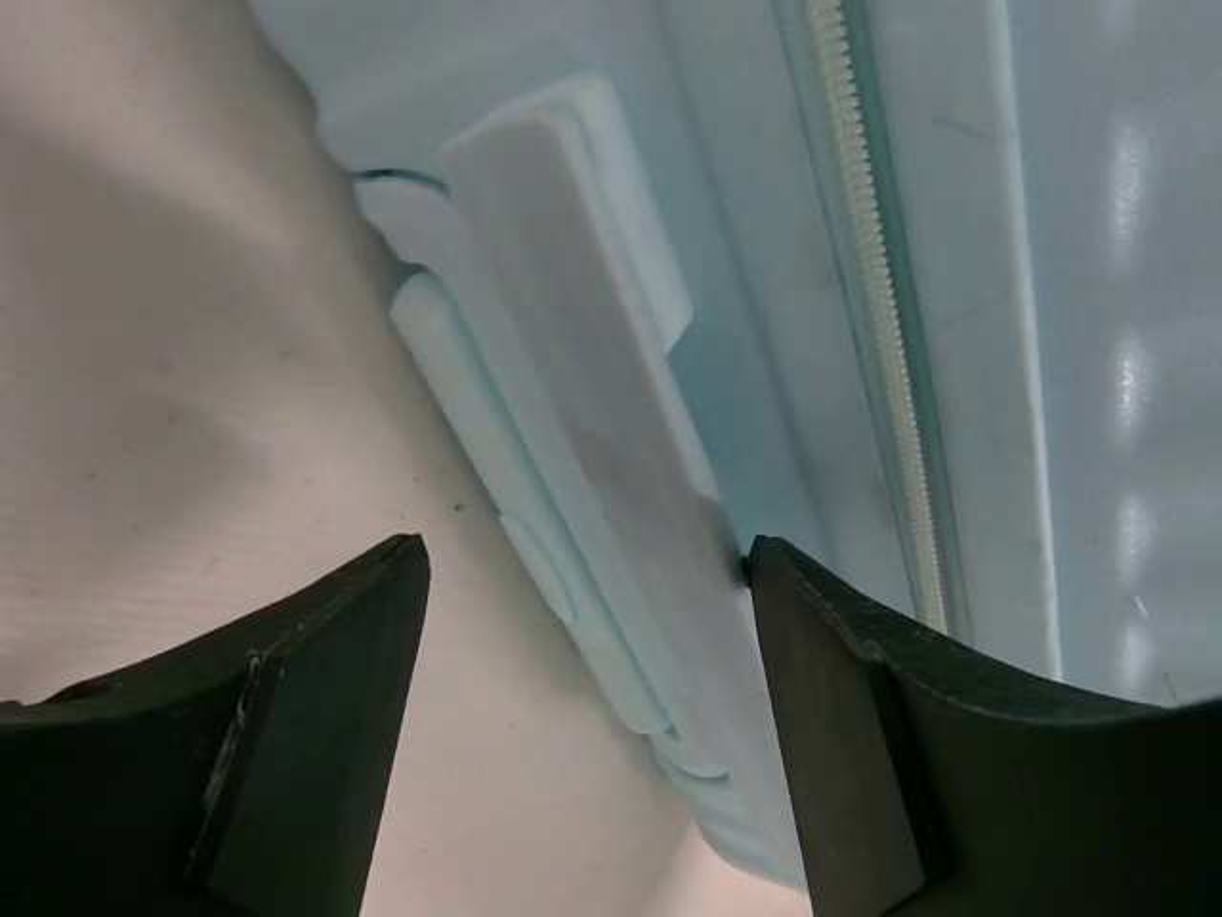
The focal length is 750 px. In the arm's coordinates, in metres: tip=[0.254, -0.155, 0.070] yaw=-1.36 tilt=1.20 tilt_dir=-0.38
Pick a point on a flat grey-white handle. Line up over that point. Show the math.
Flat grey-white handle: pixel (573, 363)
Where the gripper would land: (377, 534)
Offset right in the image ≈ -0.014 m, ignoring height (the point only appears right of the landing spot because of the viewpoint)
Offset up in the image ≈ 0.035 m
Image right, in the arm's axes = (cos(yaw), sin(yaw)) = (cos(-1.36), sin(-1.36)) = (0.209, -0.978)
Image up, in the arm's axes = (-sin(yaw), cos(yaw)) = (0.978, 0.209)
Move = offset right × image right + offset up × image up = -0.014 × (0.209, -0.978) + 0.035 × (0.978, 0.209) = (0.031, 0.021) m
Goal = tip + move = (0.254, -0.155) + (0.031, 0.021) = (0.285, -0.134) m
Distance to move = √(0.031² + 0.021²) = 0.037 m
Lined up to begin with (within 0.02 m)? 0.037 ≥ 0.02, so no
